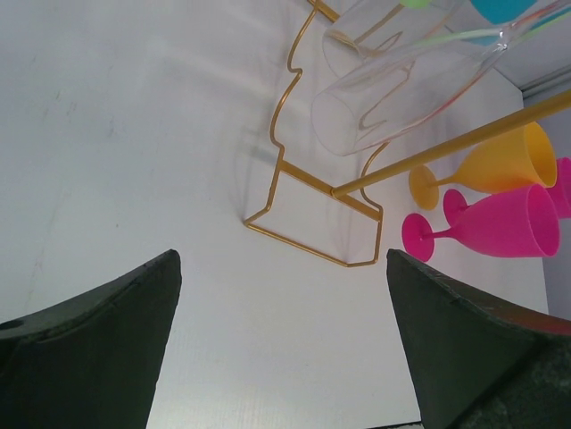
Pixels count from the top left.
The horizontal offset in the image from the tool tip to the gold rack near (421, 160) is 11.2 centimetres to the right.
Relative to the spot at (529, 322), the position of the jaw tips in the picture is higher.
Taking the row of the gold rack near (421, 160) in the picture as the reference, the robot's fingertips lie below it.
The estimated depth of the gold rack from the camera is 28.2 centimetres.
